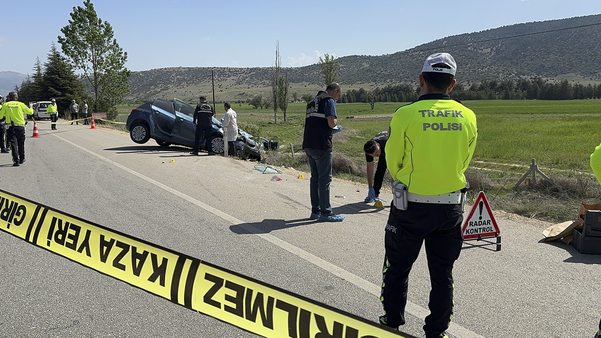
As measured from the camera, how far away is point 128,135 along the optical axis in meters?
22.8

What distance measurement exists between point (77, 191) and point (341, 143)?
1605cm

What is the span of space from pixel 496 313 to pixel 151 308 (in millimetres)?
2789

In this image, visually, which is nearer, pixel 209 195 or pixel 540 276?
pixel 540 276

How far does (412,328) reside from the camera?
3.57 metres

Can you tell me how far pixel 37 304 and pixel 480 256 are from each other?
4.36 meters

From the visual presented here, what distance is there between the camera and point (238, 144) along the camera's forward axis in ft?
48.3

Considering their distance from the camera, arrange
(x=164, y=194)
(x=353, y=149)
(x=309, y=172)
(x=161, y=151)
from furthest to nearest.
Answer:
(x=353, y=149) → (x=161, y=151) → (x=309, y=172) → (x=164, y=194)

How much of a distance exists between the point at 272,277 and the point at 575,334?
2.51 meters

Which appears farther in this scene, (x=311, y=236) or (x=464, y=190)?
(x=311, y=236)

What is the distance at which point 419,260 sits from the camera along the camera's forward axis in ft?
16.8

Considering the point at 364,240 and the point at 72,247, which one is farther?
the point at 364,240

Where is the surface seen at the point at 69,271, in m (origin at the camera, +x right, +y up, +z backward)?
(-2.28, -1.01, -4.71)

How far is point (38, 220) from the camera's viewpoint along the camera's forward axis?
3507 mm

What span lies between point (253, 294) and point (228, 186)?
23.3ft

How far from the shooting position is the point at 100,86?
4182 cm

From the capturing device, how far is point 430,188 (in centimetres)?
300

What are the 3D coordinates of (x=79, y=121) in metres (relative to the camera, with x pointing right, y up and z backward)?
(-16.55, 3.52, -35.62)

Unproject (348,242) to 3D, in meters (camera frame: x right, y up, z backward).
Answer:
(0.58, -0.89, -5.78)

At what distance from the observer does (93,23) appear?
3978cm

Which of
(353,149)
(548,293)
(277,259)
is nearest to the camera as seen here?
(548,293)

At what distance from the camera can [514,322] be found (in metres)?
3.68

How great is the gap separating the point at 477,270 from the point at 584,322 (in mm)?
1206
